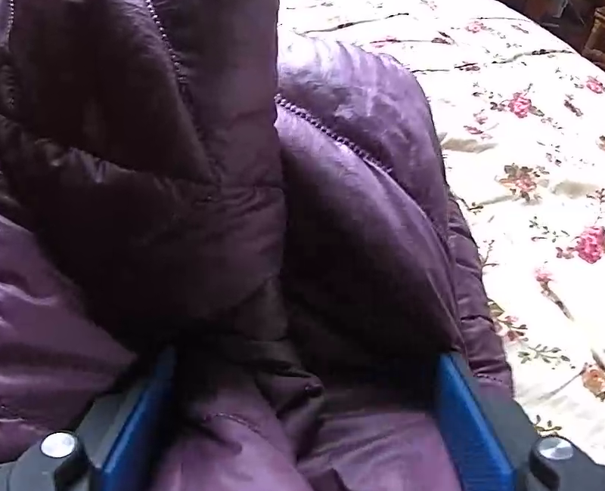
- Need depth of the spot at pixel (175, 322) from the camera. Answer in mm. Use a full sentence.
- The distance between the lens and the spot at pixel (175, 322) is 107 millimetres.
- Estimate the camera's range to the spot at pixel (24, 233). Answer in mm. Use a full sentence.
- From where the picture was taken, the spot at pixel (24, 233) is about 100 millimetres away.
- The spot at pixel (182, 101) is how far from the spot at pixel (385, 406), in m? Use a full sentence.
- The spot at pixel (182, 101) lies at a distance from the spot at pixel (385, 406) of about 0.085 metres.
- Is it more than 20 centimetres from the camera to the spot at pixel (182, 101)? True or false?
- false
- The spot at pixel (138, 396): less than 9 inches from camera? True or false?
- true
